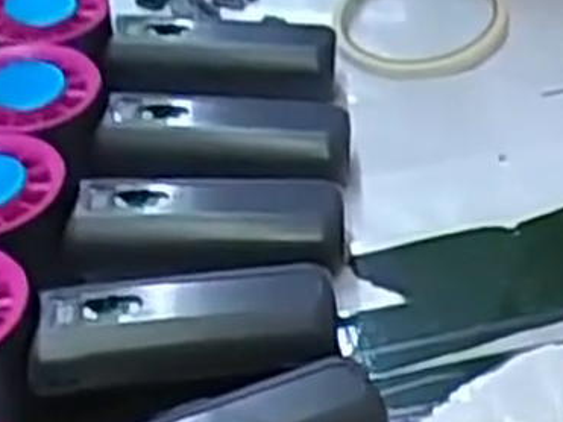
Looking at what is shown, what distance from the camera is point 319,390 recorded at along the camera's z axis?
40.7 centimetres

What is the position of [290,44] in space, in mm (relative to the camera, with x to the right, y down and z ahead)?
(5, -75, 530)

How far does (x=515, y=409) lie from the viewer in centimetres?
39.4

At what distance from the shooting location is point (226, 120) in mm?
492

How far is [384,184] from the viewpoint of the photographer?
1.604ft

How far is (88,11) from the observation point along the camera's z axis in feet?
1.752

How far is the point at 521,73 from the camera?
532 mm

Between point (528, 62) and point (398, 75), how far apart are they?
62mm

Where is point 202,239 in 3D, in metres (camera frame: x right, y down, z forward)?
(-0.029, 0.010, 0.449)

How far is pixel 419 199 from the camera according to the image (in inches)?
18.82

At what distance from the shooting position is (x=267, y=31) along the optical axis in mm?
535

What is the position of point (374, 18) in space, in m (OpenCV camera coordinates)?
(0.046, -0.095, 0.573)

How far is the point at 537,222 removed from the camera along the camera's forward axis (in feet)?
1.512
